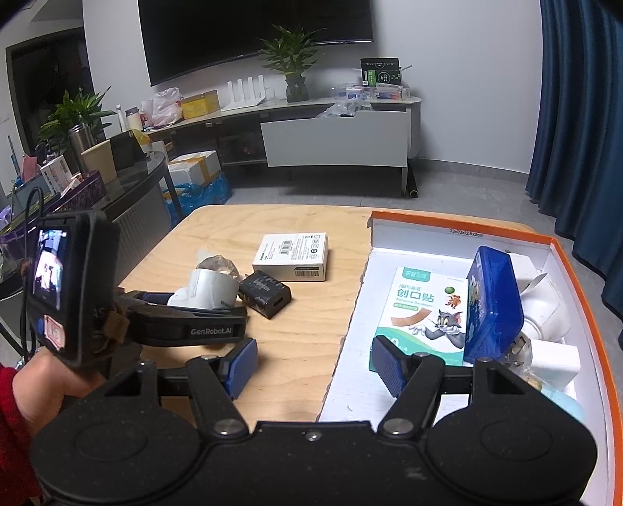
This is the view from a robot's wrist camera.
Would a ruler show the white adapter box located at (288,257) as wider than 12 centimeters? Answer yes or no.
no
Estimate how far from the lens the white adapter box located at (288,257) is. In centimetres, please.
30.5 centimeters
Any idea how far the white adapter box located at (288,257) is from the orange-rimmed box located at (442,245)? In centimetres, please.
17.3 centimeters
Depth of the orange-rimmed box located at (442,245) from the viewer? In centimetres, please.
30.7 centimeters
